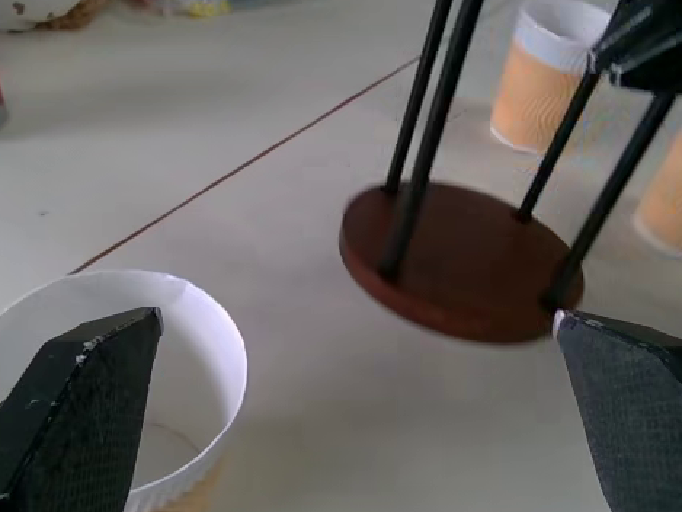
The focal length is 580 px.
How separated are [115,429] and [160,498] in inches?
2.66

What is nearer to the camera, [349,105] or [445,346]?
[445,346]

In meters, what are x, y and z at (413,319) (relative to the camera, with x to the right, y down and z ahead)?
(0.033, 0.029, 0.267)

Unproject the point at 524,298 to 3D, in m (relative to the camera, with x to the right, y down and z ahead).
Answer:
(0.085, 0.020, 0.273)

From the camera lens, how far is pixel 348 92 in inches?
16.28

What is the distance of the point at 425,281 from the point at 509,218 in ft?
0.260

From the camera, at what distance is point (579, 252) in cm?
26.2

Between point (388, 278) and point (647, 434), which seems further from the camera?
point (388, 278)

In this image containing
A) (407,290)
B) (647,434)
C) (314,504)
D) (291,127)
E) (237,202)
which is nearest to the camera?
(647,434)

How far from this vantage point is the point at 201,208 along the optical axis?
30.1cm

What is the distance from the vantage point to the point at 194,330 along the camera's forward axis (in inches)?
6.74

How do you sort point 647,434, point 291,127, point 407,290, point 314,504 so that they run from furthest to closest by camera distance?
point 291,127 > point 407,290 > point 314,504 > point 647,434

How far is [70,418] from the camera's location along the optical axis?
0.211 ft

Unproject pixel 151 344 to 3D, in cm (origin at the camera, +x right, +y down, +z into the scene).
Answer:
(-3.2, 1.5, 9.3)

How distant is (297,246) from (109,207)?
99 mm

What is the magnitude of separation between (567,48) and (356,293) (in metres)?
0.200

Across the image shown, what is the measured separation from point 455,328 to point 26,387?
0.714 feet

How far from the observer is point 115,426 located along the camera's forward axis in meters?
0.077

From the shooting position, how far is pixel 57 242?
0.875 ft

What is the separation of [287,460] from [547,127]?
28.2 centimetres

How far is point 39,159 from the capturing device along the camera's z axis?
1.003 feet

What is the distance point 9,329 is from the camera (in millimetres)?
151

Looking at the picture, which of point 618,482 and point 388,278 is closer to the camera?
point 618,482
